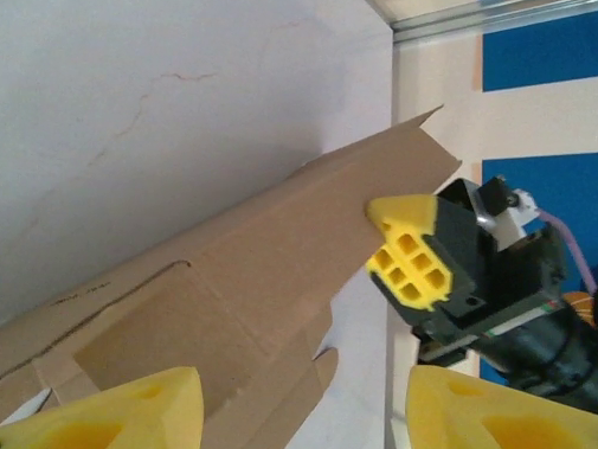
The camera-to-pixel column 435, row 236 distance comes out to 24.2 centimeters.
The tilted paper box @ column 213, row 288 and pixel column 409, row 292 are 12.9 centimeters apart.
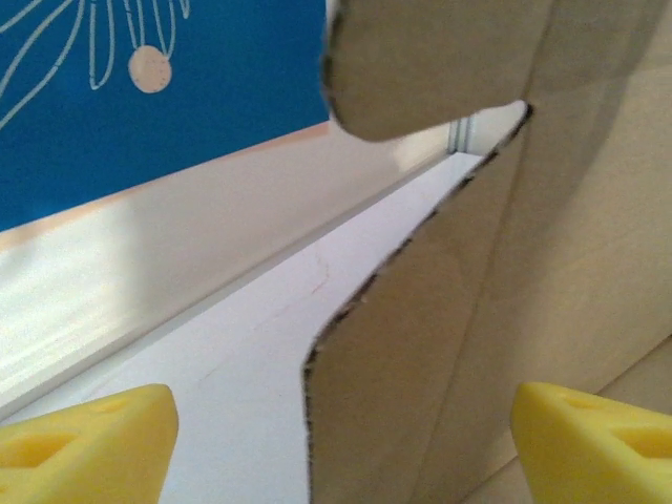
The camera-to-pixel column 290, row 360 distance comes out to 34.6 centimeters.
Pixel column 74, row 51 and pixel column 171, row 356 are 24.5 centimeters apart.
